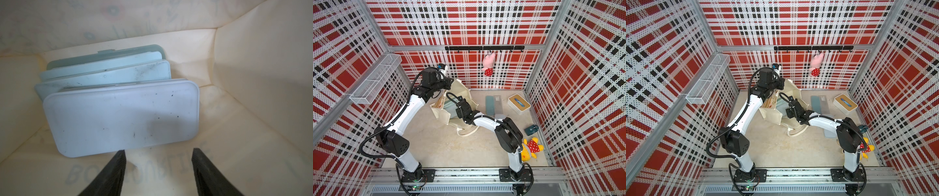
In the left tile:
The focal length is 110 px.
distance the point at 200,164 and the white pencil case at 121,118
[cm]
About 11.4cm apart.
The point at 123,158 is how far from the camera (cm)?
It's about 8.8cm away.
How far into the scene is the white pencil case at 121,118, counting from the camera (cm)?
I'd estimate 15.6cm.
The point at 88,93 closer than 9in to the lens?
Yes
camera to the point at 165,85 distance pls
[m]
It's 0.151m away.
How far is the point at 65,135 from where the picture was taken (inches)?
That's 6.1in.
